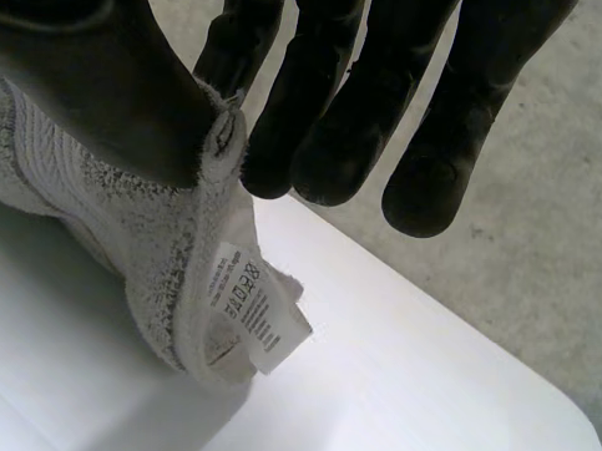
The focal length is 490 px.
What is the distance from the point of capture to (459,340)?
1.958 feet

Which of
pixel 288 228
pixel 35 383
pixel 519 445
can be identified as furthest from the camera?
pixel 288 228

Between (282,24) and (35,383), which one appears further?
(282,24)

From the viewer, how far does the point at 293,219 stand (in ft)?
2.095

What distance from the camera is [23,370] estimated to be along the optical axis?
0.732 feet

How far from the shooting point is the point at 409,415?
390 millimetres

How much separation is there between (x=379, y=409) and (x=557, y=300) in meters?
0.370

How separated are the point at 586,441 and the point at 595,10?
0.479 metres

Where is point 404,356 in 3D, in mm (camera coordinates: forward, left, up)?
(476, -99, -126)

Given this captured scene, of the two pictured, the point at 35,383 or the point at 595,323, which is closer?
the point at 35,383

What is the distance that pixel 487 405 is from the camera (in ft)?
1.600

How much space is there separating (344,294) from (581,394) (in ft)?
1.179

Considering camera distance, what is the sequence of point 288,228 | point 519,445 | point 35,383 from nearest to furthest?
1. point 35,383
2. point 519,445
3. point 288,228

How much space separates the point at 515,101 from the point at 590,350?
32.3 cm

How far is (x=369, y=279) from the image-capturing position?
60.3 centimetres

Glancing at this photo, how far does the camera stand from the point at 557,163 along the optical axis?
0.610m

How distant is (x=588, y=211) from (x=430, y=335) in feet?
0.808

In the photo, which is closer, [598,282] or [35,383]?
[35,383]

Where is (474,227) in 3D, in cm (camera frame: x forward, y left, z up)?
(65.3, -22.3, -0.3)

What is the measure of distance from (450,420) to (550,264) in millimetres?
302

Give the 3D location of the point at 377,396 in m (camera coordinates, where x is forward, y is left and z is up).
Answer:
(0.387, -0.059, -0.135)

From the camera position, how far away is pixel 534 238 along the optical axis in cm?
63.2

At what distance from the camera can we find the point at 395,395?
40.5 cm
